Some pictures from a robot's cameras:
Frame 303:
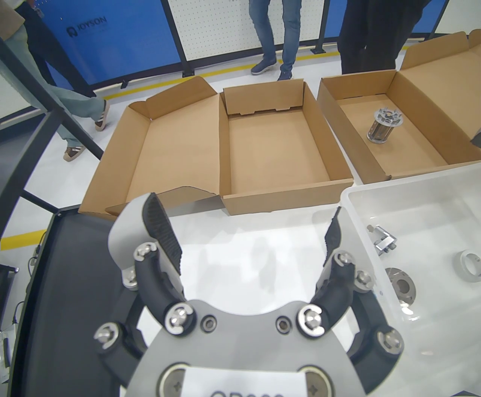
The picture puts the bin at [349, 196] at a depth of 9.7 inches.
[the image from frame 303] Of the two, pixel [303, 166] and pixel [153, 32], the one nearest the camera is pixel [303, 166].
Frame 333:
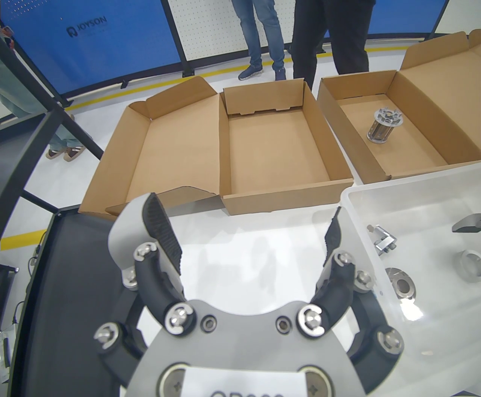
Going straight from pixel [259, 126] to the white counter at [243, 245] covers 12.3 inches.
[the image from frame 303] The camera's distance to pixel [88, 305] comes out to 11.6 inches.
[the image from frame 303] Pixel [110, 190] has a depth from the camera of 13.5 inches.
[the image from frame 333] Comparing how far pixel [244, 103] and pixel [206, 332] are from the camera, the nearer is pixel [206, 332].
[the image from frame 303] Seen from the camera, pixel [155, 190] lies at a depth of 13.9 inches.
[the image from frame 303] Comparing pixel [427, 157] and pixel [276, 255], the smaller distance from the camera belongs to pixel [276, 255].
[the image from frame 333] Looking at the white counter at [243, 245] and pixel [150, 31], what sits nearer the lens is the white counter at [243, 245].
